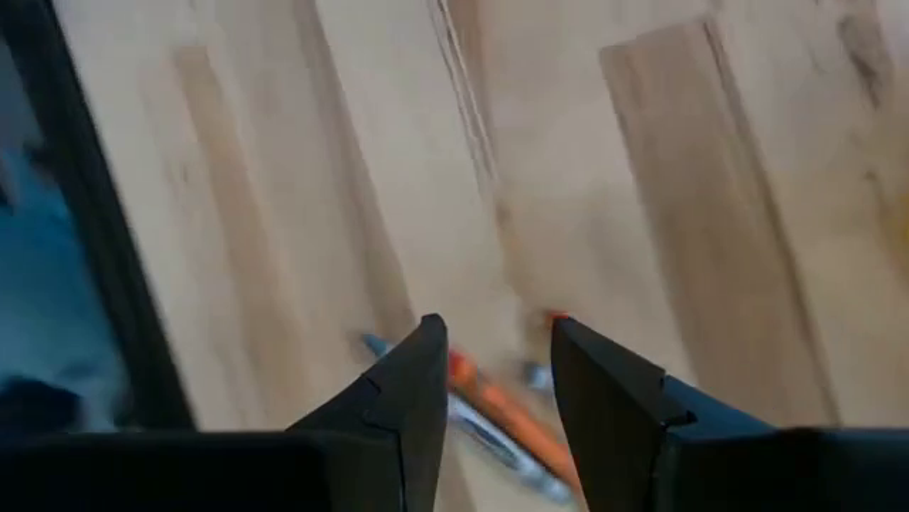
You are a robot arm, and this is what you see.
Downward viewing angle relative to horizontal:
83 degrees
